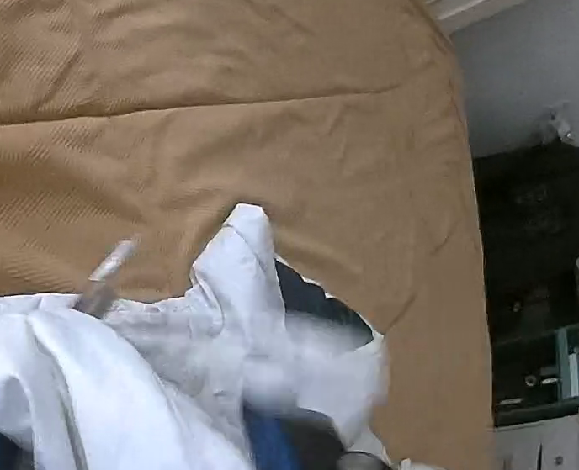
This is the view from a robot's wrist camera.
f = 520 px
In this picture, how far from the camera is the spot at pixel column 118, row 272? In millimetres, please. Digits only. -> 284
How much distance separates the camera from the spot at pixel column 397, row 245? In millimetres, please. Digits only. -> 656
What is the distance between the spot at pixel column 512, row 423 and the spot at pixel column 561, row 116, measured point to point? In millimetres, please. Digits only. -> 1205
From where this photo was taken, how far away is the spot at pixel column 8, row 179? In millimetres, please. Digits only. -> 229
